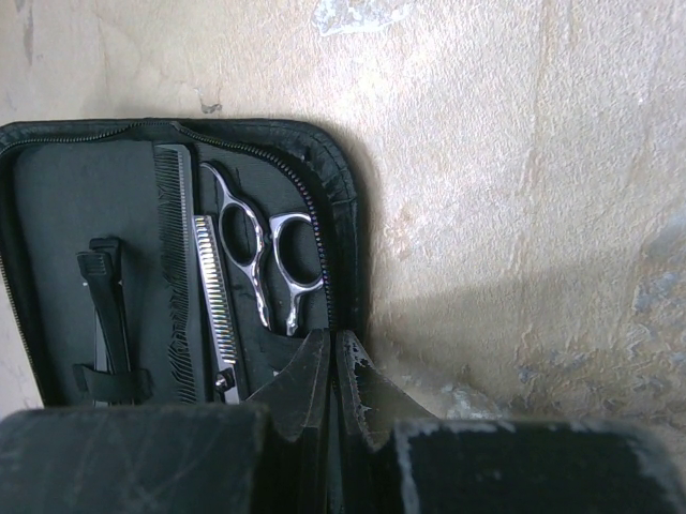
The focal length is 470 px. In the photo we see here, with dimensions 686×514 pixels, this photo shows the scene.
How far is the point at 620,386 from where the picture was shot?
10.9 centimetres

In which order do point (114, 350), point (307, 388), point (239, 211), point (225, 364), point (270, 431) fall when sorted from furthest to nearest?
point (114, 350), point (225, 364), point (239, 211), point (307, 388), point (270, 431)

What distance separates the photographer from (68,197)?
22.4 cm

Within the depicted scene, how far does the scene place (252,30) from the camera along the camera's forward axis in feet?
0.514

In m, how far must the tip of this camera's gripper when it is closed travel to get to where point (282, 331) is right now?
0.030

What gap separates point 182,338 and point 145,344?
3.1 cm

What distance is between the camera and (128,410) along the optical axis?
3.3 centimetres

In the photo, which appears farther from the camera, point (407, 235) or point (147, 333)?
point (147, 333)

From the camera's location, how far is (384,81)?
0.426 ft

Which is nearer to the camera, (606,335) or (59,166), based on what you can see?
(606,335)

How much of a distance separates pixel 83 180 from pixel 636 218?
0.714ft

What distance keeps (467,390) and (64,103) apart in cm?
26.3

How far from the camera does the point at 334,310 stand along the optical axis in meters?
0.148

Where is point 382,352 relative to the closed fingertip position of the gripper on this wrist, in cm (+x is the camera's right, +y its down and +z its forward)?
(1.6, 0.4, 0.7)

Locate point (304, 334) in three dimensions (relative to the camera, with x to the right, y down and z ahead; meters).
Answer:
(-0.014, 0.028, 0.165)

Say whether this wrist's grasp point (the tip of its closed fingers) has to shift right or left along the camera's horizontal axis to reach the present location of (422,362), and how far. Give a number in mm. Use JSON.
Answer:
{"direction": "right", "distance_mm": 27}

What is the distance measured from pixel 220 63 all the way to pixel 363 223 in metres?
0.083

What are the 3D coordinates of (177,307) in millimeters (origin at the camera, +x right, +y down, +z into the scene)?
(-72, 22, 201)

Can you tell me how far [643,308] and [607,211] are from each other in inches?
0.91

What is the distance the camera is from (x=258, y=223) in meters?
0.161

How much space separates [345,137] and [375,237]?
3.2 centimetres

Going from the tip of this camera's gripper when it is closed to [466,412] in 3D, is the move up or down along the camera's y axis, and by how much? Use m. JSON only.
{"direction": "down", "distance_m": 0.019}

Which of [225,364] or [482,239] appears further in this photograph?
[225,364]

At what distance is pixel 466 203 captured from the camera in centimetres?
12.3

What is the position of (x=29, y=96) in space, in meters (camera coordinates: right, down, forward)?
(-0.198, -0.101, 0.292)

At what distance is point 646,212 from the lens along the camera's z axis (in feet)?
0.320

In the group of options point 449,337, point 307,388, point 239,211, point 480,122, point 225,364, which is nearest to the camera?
point 307,388
